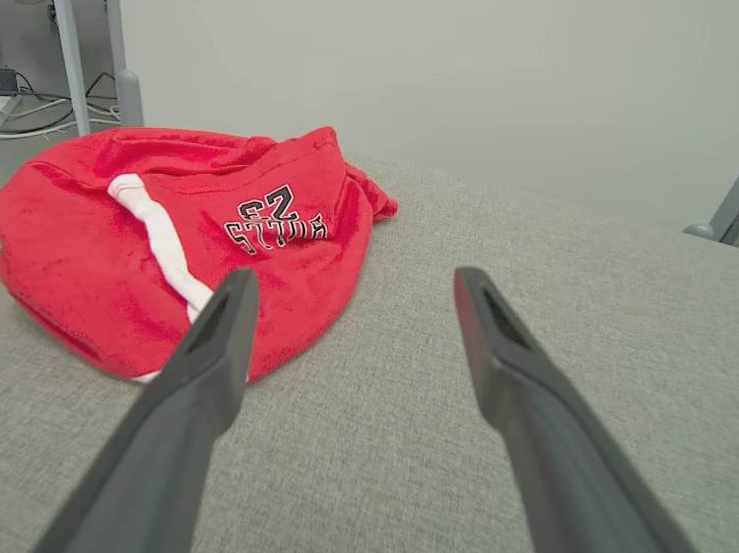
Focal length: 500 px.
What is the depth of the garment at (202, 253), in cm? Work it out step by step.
True size: about 17.9 cm
Edges: (0, 253), (365, 253)
Size in the image = 365 - 0 = 365 px
Distance from the camera = focal length * true size / size in the image = 500 * 17.9 / 365 = 24.5 cm
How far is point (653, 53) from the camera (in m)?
0.63
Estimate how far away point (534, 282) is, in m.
0.30
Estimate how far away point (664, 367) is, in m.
0.25
